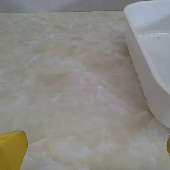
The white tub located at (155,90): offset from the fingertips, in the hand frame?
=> Roughly 2.3 inches right, 0.4 inches up and 2.1 inches forward.
